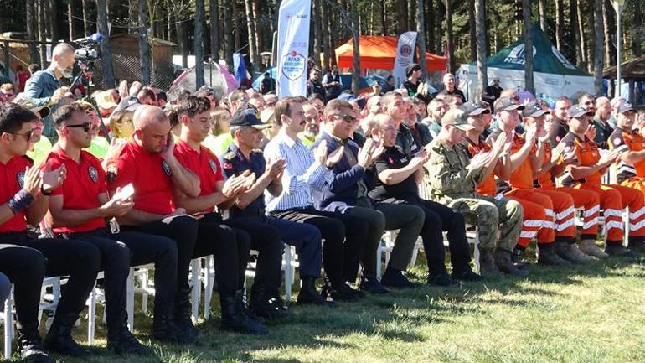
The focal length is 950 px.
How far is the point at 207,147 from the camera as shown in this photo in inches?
271

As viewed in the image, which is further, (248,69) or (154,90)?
(248,69)

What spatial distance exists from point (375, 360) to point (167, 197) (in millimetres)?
1640

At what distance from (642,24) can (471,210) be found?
2978cm

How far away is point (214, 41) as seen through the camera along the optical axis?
27.4 meters

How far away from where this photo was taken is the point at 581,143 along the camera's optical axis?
371 inches

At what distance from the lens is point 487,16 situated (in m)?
44.5

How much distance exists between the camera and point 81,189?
5.26 meters

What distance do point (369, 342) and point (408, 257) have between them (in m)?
2.10

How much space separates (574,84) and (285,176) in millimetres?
24894

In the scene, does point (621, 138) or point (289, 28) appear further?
point (289, 28)

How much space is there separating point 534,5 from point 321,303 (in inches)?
1635

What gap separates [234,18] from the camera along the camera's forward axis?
3562 cm

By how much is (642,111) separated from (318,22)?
71.5ft

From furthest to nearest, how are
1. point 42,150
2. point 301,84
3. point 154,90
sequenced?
1. point 301,84
2. point 154,90
3. point 42,150

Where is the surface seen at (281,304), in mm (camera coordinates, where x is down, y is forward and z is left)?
(831, 6398, 274)

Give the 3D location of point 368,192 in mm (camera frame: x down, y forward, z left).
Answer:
(91, 7934, -389)

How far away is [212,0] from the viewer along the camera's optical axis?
26516 millimetres

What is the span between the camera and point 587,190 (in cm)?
934

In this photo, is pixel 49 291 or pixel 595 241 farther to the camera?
pixel 595 241

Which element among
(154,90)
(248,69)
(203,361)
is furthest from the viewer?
(248,69)

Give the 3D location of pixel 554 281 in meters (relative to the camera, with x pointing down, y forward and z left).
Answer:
(0.83, 7.88, -1.92)

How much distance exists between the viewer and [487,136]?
29.9ft
